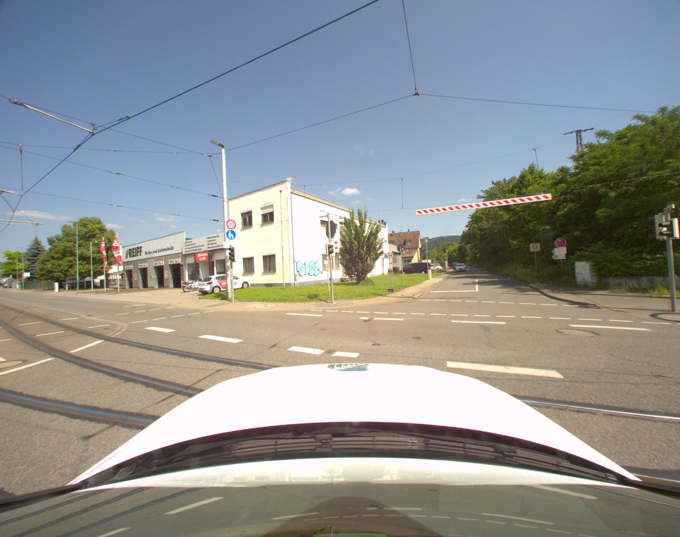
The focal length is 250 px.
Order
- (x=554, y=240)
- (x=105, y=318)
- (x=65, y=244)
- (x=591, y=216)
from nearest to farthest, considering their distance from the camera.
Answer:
(x=105, y=318), (x=591, y=216), (x=554, y=240), (x=65, y=244)

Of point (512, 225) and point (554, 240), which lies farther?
point (512, 225)

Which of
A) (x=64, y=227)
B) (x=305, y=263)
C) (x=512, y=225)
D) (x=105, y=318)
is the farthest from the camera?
(x=64, y=227)

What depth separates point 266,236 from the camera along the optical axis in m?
22.3

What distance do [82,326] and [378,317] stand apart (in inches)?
407

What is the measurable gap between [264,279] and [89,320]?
490 inches

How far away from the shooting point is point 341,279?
88.8 feet

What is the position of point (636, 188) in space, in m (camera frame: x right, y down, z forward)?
(15.36, -4.07, 13.38)

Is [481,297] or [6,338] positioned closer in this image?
[6,338]

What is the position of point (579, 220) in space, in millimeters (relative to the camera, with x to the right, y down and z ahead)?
(14436, -2826, 15621)

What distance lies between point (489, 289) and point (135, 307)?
21396 millimetres

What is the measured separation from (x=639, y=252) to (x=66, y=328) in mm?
25228

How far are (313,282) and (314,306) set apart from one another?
1142cm

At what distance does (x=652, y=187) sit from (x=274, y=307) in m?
19.4

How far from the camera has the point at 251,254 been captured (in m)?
23.5

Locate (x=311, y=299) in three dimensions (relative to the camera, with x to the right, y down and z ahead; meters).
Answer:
(-1.75, 1.69, 13.50)

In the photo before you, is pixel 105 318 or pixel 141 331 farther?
pixel 105 318

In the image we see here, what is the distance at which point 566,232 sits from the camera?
17.8 metres

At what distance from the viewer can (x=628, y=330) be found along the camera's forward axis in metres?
5.99

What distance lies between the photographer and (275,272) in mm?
21837

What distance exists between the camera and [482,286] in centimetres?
1760

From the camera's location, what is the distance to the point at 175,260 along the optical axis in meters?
31.1

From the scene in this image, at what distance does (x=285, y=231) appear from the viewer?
21.0 meters
